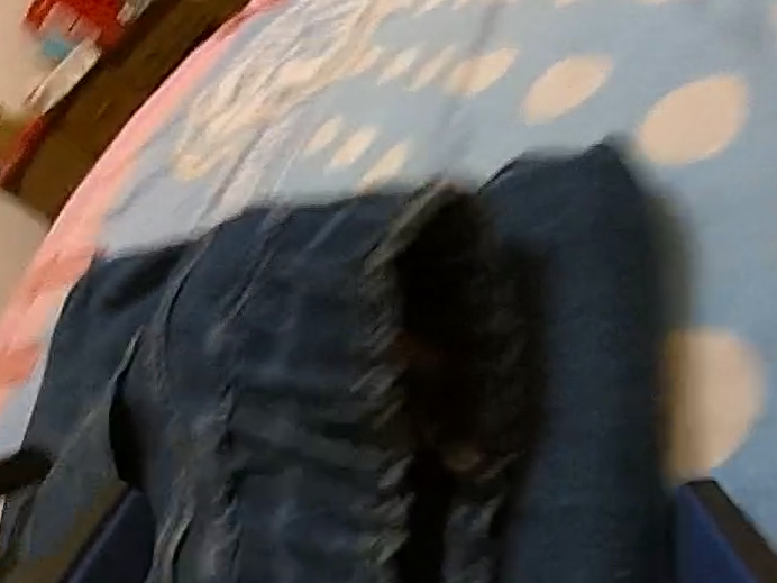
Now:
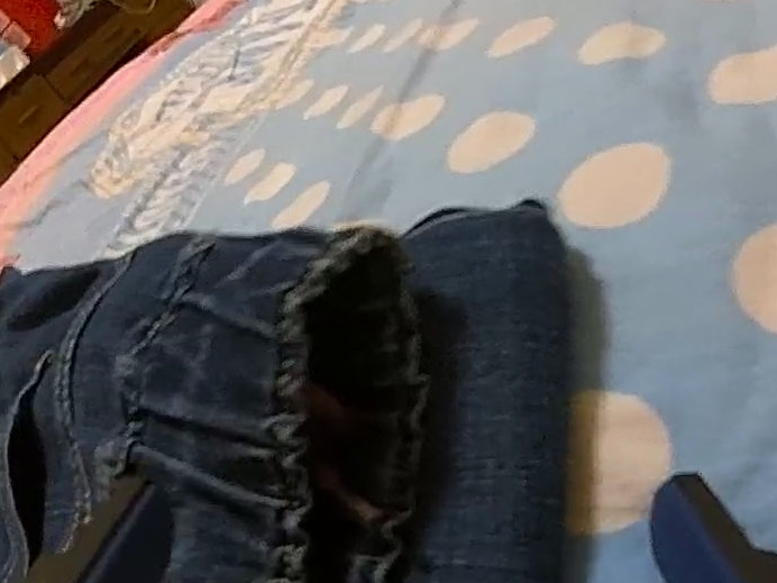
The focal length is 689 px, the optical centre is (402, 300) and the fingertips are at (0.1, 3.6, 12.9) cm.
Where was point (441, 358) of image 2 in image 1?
[533, 302]
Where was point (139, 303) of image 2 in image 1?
[225, 278]
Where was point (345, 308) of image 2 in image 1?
[429, 263]
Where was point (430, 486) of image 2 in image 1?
[530, 431]
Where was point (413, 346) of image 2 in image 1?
[503, 293]
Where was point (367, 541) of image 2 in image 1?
[465, 492]
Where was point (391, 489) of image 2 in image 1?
[494, 434]
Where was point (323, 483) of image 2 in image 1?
[424, 435]
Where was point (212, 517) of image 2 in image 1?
[312, 478]
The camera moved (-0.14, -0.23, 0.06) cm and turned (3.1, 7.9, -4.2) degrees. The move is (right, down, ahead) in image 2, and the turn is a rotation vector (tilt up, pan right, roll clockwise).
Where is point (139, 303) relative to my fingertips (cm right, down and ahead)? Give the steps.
Same point in image 1: (225, 278)
Lens distortion: too large to triangulate
Depth by eye ≈ 16.3 cm
Right of the camera ≈ -6.5 cm
Down from the camera ≈ 0.1 cm
From the fingertips = (right, down, depth) - fingertips = (-6.5, 0.1, 16.3) - (0.1, 3.6, 12.9) = (-6.6, -3.5, 3.4) cm
Would the fingertips close on that exact spot? no
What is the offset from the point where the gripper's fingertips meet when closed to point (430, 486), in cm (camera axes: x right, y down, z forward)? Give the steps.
Same point in image 1: (530, 431)
Lens distortion: too large to triangulate
Depth by eye ≈ 13.1 cm
Right of the camera = (x - centre x) × depth / focal length = (430 - 402) × 13.1 / 689 = 0.5 cm
Down from the camera = (y - centre y) × depth / focal length = (486 - 300) × 13.1 / 689 = 3.5 cm
From the fingertips = (right, down, depth) - fingertips = (0.5, 3.5, 13.1) - (0.1, 3.6, 12.9) = (0.4, -0.1, 0.2) cm
Would the fingertips close on that exact spot? yes
